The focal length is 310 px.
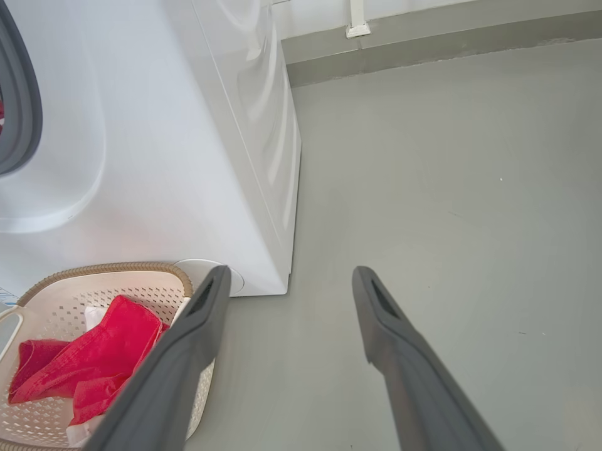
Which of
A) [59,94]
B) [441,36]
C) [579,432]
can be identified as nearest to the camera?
[59,94]

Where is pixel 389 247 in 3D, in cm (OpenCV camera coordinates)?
(14.2, 3.6, 51.2)

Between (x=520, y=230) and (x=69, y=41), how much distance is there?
0.594 metres

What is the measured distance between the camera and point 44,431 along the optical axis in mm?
359

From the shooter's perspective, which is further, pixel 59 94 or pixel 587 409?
pixel 587 409

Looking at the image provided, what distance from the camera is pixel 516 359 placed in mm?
375

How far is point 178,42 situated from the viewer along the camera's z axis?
20.7cm

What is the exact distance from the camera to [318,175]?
0.671 metres

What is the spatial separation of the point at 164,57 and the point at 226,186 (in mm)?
124

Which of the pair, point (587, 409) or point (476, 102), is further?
point (476, 102)

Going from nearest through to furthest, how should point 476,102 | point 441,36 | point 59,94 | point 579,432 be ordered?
point 59,94, point 579,432, point 476,102, point 441,36

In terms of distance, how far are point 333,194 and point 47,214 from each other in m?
0.464

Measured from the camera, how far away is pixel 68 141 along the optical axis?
0.934 feet

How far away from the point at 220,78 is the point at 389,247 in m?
0.363

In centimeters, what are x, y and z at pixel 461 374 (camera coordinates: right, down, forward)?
(18.8, 17.6, 37.3)

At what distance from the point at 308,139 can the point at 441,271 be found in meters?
0.446

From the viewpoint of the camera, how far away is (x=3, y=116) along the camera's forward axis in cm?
28.3

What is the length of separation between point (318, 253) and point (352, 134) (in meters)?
0.351

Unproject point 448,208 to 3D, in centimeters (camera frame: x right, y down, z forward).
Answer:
(25.0, -2.9, 54.5)

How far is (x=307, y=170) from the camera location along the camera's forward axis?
68.8 cm

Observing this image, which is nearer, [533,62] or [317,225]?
[317,225]

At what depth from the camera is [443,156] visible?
63.1cm

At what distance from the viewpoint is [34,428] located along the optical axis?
35.5 cm
